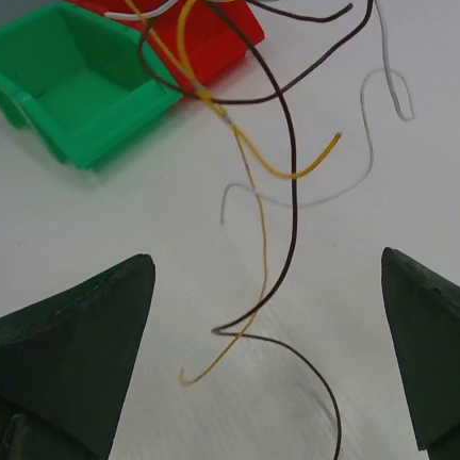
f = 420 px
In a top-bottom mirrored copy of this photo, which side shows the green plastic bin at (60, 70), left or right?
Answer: left
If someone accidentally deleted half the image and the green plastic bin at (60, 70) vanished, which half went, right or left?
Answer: left
